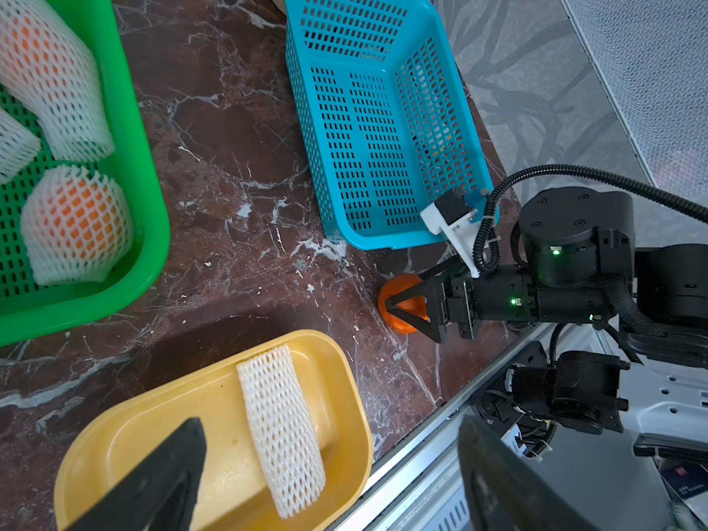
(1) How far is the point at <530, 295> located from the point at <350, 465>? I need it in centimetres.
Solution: It comes to 24.0 cm.
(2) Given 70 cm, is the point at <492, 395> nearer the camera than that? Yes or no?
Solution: Yes
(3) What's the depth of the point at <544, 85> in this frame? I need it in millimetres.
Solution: Estimated at 634 mm.
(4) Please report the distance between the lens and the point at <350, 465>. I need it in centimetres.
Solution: It's about 30.9 cm away.
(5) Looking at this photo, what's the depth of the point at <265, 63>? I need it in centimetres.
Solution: It's roughly 42.7 cm from the lens.
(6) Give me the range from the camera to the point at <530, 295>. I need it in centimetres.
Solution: Approximately 30.5 cm.
